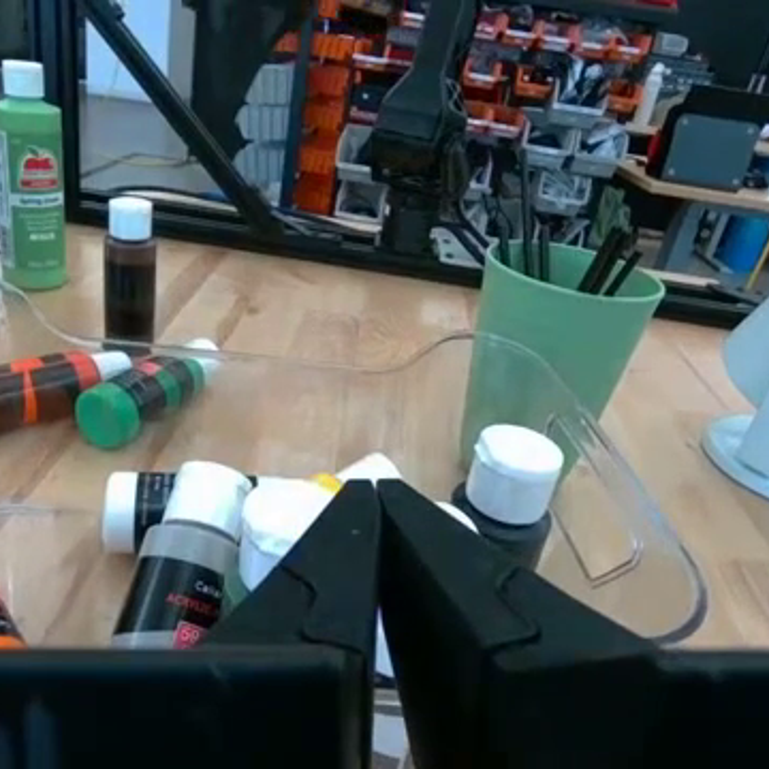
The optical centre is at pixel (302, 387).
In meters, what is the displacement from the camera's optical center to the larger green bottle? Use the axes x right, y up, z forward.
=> (-0.195, 0.188, 0.479)
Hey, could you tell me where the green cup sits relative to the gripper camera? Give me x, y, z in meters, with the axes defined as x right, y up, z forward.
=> (0.124, 0.028, 0.314)
